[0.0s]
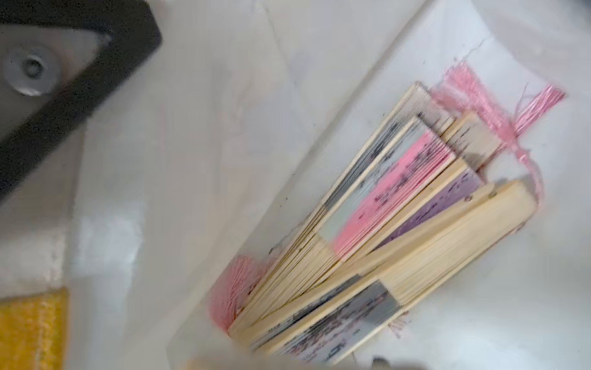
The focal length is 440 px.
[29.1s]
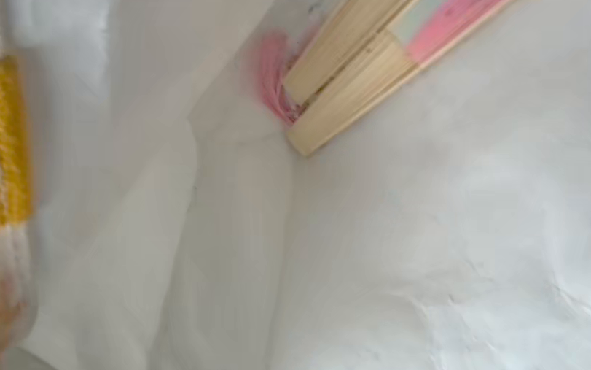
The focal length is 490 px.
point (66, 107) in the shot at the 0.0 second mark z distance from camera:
12.5 cm
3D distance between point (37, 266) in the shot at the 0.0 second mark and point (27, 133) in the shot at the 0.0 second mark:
4.4 cm
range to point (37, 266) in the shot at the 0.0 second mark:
14.3 cm
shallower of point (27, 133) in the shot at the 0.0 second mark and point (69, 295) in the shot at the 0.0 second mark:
Point (27, 133) in the shot at the 0.0 second mark
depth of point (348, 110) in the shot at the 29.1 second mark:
29.4 cm
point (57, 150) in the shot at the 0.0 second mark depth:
13.9 cm
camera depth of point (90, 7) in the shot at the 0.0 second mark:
12.9 cm
